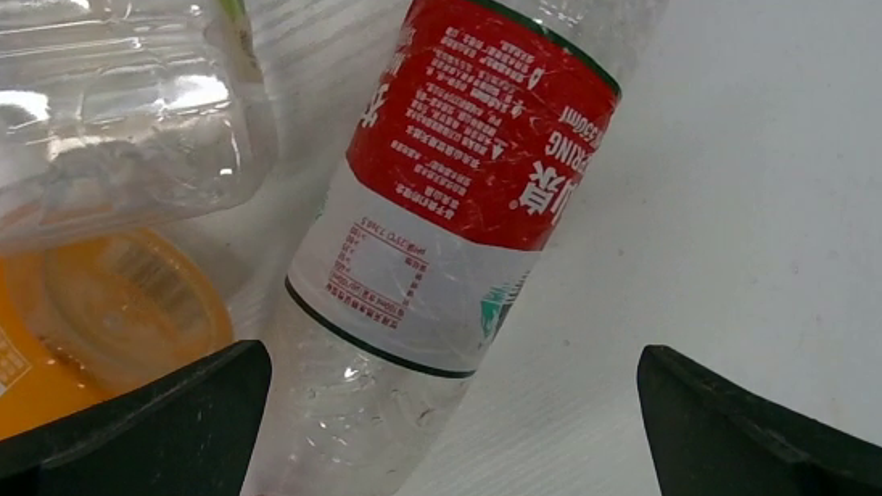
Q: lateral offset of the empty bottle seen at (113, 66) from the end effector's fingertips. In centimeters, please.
Left: 6.4 cm

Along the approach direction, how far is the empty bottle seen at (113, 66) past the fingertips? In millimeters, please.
Approximately 26 mm

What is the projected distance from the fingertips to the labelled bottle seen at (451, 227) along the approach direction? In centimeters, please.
Approximately 2.5 cm

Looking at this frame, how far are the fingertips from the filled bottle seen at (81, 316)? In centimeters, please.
Approximately 8.4 cm

